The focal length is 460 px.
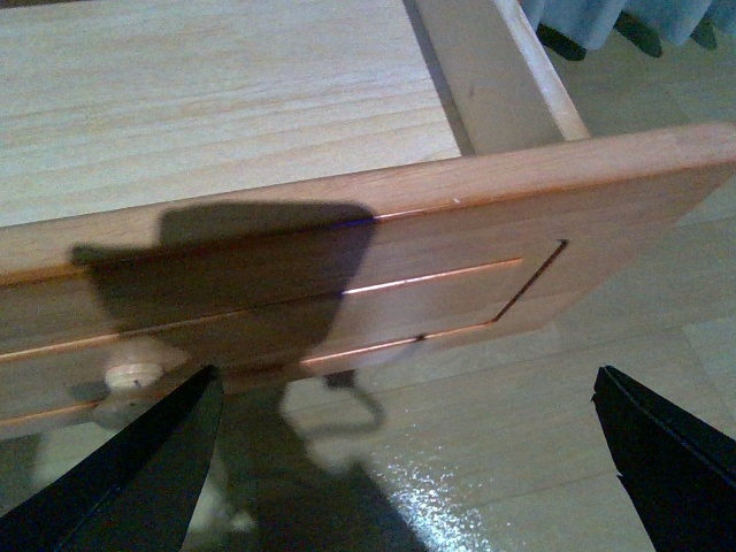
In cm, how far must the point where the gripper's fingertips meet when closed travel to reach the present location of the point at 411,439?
42.6

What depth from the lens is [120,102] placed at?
0.833 feet

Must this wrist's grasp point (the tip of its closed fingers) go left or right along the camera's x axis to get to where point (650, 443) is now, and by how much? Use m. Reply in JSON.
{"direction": "right", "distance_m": 0.043}

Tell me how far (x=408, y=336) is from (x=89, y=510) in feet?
0.497

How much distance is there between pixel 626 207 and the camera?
0.128 meters

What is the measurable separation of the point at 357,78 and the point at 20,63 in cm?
19.7

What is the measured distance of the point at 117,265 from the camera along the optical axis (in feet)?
0.320

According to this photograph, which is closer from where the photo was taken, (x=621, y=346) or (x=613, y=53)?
(x=621, y=346)

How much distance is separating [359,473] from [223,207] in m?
0.443

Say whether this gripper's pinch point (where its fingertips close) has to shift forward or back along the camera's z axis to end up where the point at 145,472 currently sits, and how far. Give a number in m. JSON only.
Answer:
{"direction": "back", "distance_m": 0.029}

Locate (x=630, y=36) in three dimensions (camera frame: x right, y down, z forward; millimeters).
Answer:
(439, -411, 759)

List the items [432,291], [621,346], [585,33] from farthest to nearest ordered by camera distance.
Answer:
[585,33], [621,346], [432,291]

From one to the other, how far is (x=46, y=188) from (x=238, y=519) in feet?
1.228

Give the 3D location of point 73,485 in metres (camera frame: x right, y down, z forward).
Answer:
(-0.042, 0.029, 0.065)

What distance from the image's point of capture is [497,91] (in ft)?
0.669

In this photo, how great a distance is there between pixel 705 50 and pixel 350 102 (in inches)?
31.70

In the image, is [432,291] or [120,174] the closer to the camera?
[432,291]

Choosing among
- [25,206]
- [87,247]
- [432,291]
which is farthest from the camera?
[25,206]

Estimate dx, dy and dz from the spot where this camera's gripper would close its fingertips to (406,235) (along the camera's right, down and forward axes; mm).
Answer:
(2, -34, 14)

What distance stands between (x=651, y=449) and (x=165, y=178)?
0.231 meters

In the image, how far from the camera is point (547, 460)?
0.491 m

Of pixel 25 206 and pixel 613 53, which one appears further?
pixel 613 53

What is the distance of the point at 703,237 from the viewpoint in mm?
608

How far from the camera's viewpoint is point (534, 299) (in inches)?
7.43

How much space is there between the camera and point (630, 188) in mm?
119

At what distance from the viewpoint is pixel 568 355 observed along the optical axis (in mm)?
536

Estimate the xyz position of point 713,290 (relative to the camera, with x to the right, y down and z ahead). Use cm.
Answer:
(43.9, 1.1, 57.7)
